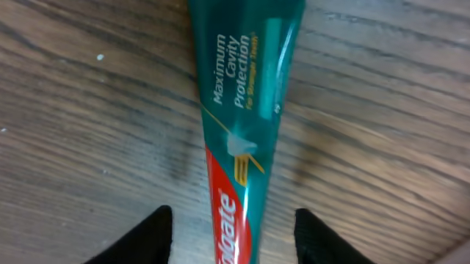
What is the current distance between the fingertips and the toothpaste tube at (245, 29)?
Around 69 mm
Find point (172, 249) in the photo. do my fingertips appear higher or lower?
Higher
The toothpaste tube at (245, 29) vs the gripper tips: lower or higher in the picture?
Higher
